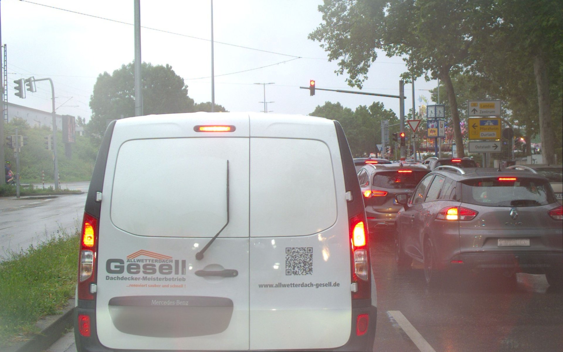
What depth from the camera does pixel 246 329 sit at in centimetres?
546

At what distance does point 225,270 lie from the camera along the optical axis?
547cm

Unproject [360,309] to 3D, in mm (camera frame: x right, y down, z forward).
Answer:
(446, 750, 5522)

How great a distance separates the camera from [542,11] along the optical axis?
34325 millimetres

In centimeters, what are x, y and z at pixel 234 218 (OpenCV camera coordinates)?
(-25, 25, 547)

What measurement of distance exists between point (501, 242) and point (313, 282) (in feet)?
20.6

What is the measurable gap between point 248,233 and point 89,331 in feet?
3.40

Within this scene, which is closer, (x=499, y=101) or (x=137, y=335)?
(x=137, y=335)

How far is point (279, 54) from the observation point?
553 cm

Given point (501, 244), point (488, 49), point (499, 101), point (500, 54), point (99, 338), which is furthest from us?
point (499, 101)

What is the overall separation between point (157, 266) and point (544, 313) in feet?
22.1

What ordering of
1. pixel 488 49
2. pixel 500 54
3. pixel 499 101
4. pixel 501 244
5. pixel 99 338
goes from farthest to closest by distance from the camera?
pixel 499 101
pixel 488 49
pixel 500 54
pixel 501 244
pixel 99 338

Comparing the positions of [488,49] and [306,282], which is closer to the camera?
[306,282]

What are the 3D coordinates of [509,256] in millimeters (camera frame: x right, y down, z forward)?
(2586, 939, 11308)

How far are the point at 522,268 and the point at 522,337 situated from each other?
0.78 meters

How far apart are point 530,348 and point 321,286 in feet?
21.3

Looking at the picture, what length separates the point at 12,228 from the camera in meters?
5.49

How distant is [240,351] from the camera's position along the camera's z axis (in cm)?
544

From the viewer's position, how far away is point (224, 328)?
544 cm

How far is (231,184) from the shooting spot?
5484 mm

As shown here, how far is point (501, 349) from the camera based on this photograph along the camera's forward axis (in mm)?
11259

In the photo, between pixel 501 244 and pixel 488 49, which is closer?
pixel 501 244

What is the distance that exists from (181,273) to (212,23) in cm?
136
